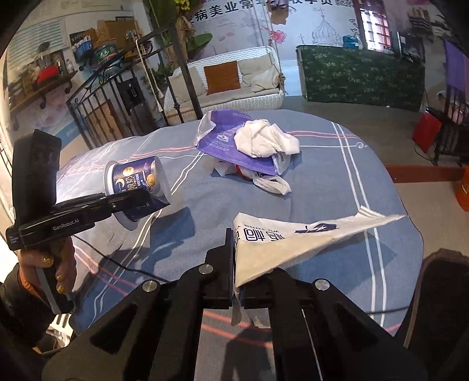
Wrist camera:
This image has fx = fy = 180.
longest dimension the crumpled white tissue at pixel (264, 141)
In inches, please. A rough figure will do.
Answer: 4
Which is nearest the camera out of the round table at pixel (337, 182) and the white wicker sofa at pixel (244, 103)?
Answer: round table
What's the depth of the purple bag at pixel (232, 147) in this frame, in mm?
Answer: 297
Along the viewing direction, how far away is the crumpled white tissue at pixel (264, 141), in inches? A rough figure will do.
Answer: 11
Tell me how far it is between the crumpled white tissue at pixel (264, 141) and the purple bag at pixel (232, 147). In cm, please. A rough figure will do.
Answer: 5
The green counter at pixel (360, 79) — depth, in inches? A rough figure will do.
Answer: 58
